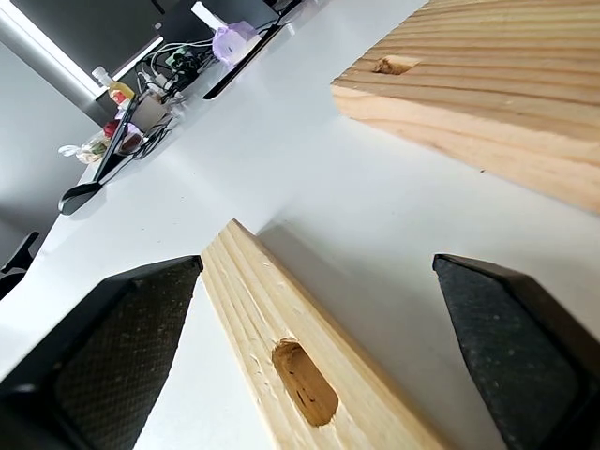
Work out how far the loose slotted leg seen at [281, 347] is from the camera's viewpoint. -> Approx. 106 millimeters
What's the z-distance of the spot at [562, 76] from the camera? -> Approx. 109 millimeters
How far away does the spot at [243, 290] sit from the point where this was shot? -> Approx. 136 millimeters
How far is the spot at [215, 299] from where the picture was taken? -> Approx. 143 millimeters
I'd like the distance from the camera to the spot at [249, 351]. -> Approx. 112 millimeters
